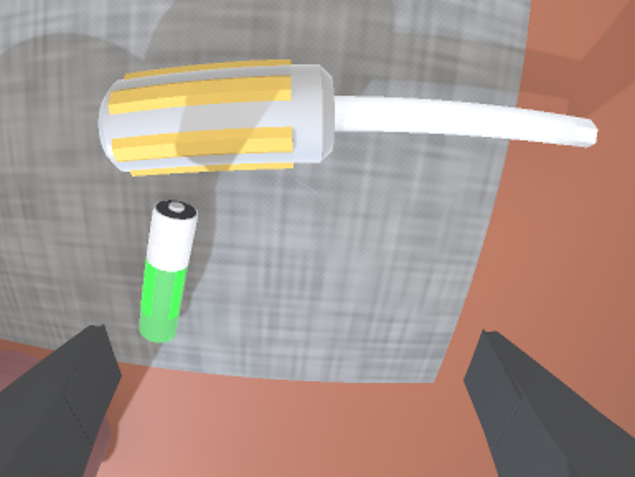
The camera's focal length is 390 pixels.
### I need to know if the battery near [165, 268] is closer than 5.8 centimeters to the camera. Return a boolean.
False

### Of the point at [337, 415] and the point at [304, 20], is the latter farther from the camera? Return a boolean.
False

### Tell me if the screwdriver near [282, 118] is beyond 3.8 centimeters from the camera. Return a boolean.
True

### What's the depth to the point at [609, 245]? In centimetres, please.
~13.7 centimeters.

